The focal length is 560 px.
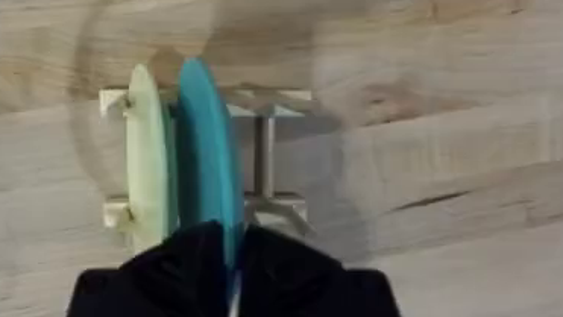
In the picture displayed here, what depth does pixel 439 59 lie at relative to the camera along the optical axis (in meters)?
0.37

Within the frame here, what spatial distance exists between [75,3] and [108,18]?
20 millimetres

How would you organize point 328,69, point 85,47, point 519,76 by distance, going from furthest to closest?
point 519,76
point 328,69
point 85,47

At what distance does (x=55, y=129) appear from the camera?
32.5 centimetres

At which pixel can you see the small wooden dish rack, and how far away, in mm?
(267, 158), 353 mm

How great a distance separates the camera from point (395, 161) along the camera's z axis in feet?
1.23

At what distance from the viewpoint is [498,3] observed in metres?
0.37

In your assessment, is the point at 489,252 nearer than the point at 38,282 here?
No

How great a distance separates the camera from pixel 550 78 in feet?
1.27

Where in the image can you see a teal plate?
(208,143)

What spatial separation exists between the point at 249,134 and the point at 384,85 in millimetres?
92

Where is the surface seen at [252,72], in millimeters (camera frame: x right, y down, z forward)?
(-18, -53, 346)

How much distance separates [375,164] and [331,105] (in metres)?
0.05

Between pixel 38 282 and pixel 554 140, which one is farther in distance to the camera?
pixel 554 140

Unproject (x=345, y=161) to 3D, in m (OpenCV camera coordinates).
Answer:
(0.041, 0.002, 0.368)

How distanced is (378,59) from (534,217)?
0.16 metres

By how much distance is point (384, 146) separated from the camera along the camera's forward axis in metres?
0.37

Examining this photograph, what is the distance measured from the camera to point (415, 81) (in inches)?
14.53

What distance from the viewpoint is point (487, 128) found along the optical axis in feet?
1.26

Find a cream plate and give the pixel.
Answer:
[144, 143]
